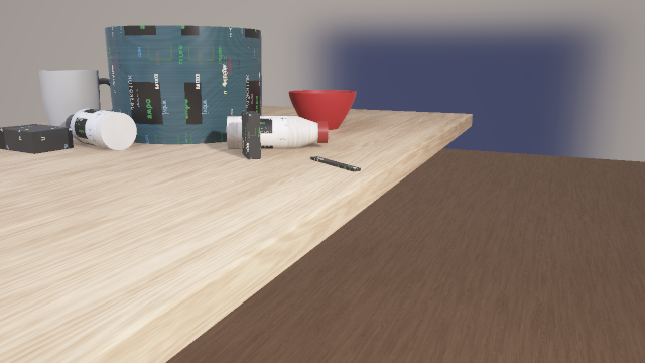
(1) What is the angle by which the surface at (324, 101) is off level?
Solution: 72 degrees
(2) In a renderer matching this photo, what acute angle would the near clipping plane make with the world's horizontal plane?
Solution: 77 degrees
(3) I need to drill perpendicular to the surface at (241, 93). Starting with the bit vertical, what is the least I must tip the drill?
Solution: 89 degrees
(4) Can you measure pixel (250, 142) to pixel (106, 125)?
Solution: 20.2 centimeters
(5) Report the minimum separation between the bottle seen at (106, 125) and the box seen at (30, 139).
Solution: 0.9 centimeters
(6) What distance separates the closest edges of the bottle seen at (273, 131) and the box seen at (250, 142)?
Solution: 2.2 centimeters
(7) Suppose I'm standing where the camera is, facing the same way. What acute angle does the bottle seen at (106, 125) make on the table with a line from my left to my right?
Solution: 41 degrees
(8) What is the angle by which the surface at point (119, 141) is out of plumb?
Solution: 0 degrees
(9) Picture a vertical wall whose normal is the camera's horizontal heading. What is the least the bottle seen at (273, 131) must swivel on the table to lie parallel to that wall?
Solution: 4 degrees
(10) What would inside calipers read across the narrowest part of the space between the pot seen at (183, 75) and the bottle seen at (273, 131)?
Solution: 4.1 centimeters
